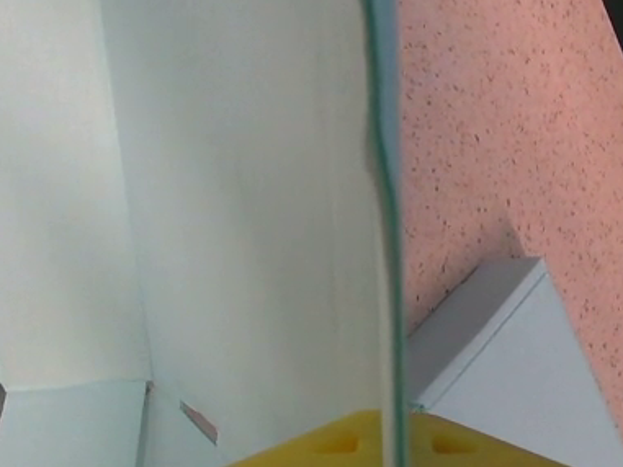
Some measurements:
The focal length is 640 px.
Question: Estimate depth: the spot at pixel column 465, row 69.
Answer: 33.0 centimetres.

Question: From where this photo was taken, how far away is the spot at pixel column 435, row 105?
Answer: 31.5 centimetres.

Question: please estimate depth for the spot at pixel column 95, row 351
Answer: 18.5 centimetres.

